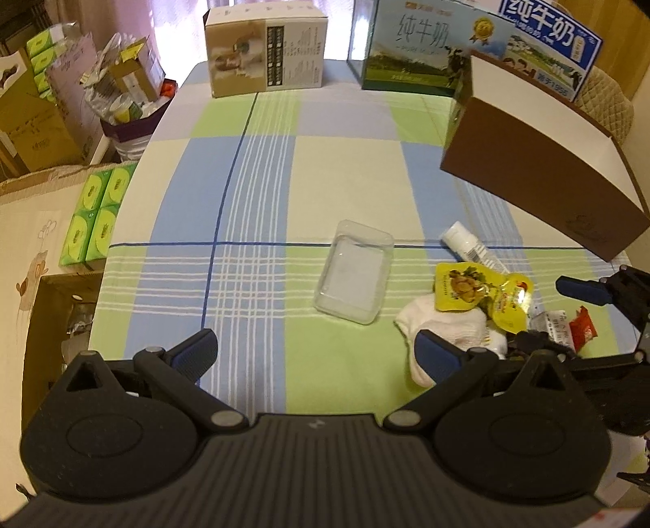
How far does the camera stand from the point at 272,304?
0.867 ft

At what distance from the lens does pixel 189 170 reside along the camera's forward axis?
13.30 inches

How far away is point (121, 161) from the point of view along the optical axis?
0.88 m

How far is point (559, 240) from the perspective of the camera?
330mm

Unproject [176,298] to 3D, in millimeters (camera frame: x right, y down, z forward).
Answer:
(-131, 36, 258)

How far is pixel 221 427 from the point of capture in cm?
5.7

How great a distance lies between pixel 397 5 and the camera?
0.32m

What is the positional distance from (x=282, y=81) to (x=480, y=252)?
38.5 cm

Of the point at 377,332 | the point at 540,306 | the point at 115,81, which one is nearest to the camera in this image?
the point at 377,332

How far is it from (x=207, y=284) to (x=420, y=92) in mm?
486

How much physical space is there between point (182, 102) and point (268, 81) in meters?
0.14

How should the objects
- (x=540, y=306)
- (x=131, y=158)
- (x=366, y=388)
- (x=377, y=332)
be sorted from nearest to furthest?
(x=366, y=388)
(x=377, y=332)
(x=540, y=306)
(x=131, y=158)

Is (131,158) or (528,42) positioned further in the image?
(131,158)

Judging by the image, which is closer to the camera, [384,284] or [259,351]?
[259,351]

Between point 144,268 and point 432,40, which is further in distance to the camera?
point 432,40

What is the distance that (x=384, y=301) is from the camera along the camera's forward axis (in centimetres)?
27.3

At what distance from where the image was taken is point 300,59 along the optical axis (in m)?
0.40

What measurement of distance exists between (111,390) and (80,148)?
3.440 ft

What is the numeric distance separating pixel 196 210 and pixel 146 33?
1.34 meters

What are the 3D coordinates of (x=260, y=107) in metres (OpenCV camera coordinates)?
(-0.087, -0.231, 0.413)

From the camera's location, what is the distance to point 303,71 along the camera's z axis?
416mm

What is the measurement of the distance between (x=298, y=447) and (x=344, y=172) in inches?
13.12

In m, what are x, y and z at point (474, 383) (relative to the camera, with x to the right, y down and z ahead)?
(0.044, 0.035, 0.072)
